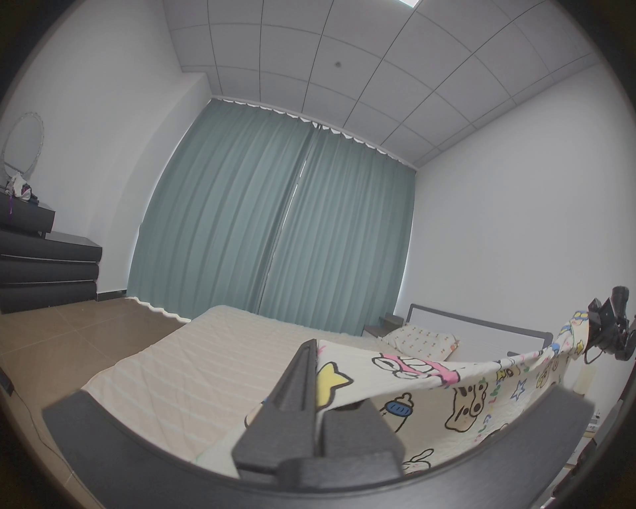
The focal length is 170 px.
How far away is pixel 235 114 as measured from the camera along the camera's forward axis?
70.65 inches

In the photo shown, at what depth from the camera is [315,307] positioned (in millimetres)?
1851

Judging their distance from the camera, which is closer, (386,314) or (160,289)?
(160,289)

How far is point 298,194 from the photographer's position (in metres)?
1.908

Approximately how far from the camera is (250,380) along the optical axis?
57.6cm

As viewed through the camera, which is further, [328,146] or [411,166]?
[411,166]

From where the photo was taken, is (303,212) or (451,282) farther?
(303,212)

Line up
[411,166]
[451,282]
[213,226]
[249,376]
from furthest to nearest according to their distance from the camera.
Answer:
1. [411,166]
2. [213,226]
3. [451,282]
4. [249,376]

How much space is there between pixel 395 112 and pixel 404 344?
8.245 ft

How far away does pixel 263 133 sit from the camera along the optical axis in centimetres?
186.3

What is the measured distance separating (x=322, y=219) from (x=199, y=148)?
5.879 ft

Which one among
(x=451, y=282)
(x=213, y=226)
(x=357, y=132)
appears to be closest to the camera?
(x=451, y=282)

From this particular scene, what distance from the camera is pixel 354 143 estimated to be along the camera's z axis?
7.095 ft

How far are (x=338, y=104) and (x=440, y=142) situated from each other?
141.1 centimetres

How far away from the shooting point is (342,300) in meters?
1.929

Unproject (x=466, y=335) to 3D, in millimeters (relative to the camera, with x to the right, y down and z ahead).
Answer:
(1226, 664, 1037)

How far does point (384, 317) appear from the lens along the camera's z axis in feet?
6.802

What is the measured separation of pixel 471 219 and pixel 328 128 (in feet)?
6.965

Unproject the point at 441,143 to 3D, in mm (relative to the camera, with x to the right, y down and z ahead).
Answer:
(1649, -1463, 1711)

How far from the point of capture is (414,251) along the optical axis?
2.068 metres

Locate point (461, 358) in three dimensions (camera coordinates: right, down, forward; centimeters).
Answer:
(117.4, 83.9, 99.0)

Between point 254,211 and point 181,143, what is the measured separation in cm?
144.3

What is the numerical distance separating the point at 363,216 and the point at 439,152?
58.74 inches
